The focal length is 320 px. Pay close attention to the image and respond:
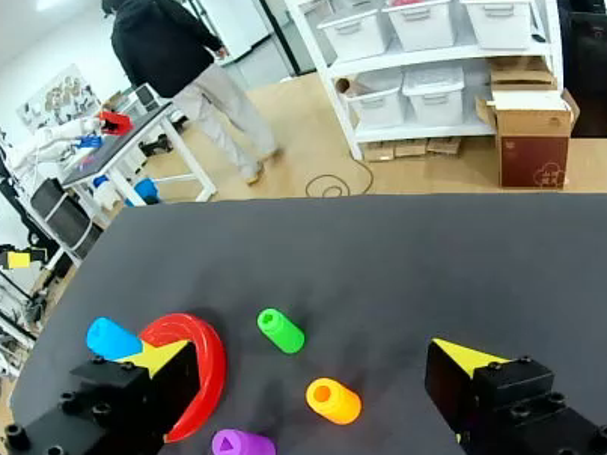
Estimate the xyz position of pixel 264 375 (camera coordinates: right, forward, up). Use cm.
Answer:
(-4.2, 30.4, -15.3)

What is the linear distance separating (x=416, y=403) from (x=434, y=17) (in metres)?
1.43

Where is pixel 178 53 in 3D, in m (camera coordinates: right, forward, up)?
(-0.709, 1.491, 0.969)

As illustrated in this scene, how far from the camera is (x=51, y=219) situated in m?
2.04

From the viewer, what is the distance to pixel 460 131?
149.4cm

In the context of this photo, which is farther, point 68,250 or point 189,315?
point 68,250

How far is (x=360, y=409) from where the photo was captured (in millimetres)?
243

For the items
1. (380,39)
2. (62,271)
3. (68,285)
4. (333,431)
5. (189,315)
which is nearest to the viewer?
(333,431)

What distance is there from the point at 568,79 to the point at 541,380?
169.9 centimetres

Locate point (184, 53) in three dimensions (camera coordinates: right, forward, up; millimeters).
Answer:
(-680, 1513, 977)

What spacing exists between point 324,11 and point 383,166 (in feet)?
3.75

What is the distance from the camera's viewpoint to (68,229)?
215.6 cm

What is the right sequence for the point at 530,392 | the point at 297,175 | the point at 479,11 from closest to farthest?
the point at 530,392
the point at 479,11
the point at 297,175

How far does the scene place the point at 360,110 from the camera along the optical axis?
1.70 metres

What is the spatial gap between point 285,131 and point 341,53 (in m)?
1.18

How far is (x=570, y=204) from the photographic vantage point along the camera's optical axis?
276mm

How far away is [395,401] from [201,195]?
2.34 metres

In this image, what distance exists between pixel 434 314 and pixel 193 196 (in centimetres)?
246.5

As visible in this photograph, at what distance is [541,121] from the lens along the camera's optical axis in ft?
3.17

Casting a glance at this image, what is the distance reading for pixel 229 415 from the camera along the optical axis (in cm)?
28.5

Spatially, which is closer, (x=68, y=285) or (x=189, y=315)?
(x=189, y=315)

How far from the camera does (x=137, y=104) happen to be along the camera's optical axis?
3788 mm

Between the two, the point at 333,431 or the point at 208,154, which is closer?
the point at 333,431
